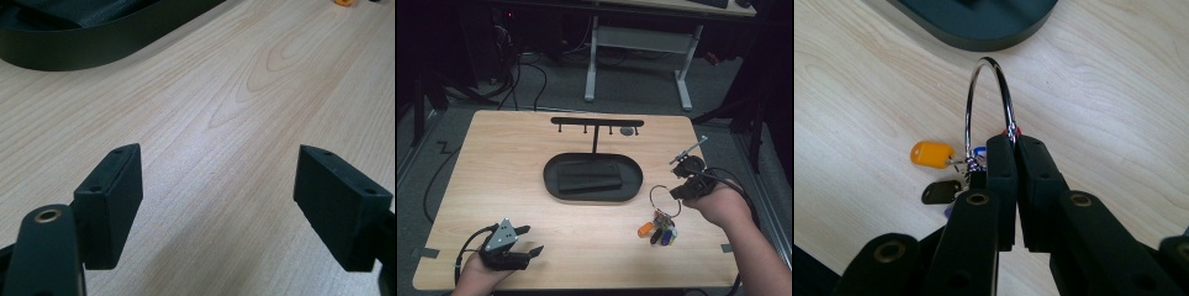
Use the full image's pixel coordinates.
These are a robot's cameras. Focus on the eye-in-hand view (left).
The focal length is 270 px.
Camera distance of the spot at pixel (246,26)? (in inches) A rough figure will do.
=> 10 inches
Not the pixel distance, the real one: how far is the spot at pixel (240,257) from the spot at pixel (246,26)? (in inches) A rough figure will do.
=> 8 inches
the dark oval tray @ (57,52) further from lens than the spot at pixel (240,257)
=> yep
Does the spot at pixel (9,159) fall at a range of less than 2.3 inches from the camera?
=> nope
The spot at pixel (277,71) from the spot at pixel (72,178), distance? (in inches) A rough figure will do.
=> 6 inches
